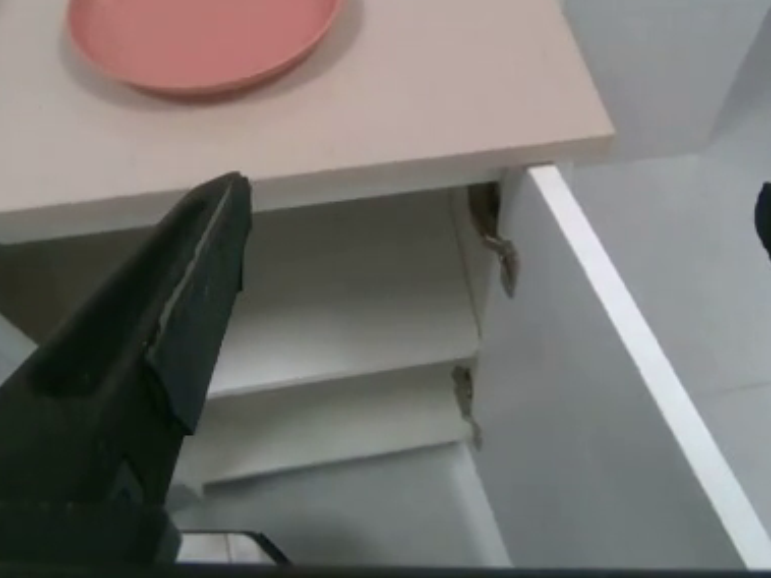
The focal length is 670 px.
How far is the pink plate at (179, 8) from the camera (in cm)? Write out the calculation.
Actual span ≈ 17.1 cm
Edges: (70, 8), (336, 8)
Apparent span = 336 - 70 = 266 px
Depth = focal length * actual span / apparent span = 670 * 17.1 / 266 = 43.1 cm
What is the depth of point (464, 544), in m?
0.95
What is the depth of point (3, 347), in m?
0.51
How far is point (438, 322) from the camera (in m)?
0.74
